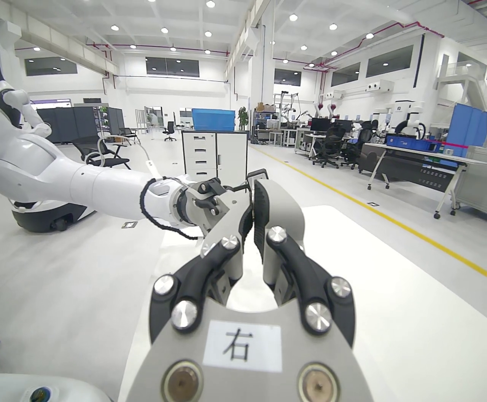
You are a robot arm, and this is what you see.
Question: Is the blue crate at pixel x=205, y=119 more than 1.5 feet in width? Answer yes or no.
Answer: no

